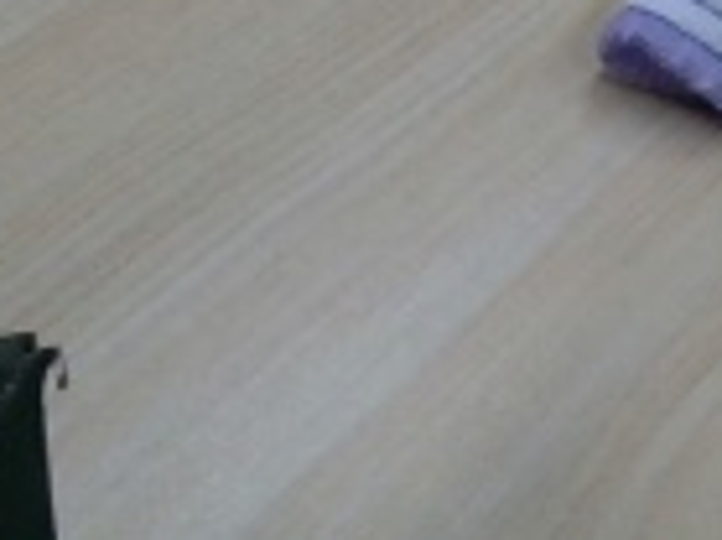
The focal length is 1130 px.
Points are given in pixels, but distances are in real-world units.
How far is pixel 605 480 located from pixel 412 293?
0.04 meters

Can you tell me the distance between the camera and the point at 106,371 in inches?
5.60

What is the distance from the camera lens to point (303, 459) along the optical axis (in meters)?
0.14

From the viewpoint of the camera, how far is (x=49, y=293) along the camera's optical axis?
148 millimetres

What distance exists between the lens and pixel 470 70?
0.18m

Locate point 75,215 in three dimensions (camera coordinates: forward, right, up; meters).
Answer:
(0.155, -0.039, 0.007)

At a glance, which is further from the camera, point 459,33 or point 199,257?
point 459,33

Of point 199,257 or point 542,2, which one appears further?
point 542,2

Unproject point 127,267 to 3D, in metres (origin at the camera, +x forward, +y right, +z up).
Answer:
(0.152, -0.031, 0.000)

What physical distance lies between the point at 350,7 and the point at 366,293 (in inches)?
2.20

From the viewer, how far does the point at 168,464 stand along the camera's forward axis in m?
0.14

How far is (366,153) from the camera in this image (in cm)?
16.9

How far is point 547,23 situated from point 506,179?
0.04 metres

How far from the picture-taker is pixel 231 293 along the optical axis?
0.15m

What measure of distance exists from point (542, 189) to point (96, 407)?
0.240ft

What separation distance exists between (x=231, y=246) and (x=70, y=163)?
2.7 cm

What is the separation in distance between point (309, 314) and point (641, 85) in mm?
72

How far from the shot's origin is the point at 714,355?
15.6cm

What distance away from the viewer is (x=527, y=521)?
0.453ft

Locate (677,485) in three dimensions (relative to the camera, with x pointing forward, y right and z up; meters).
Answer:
(0.144, 0.041, -0.028)
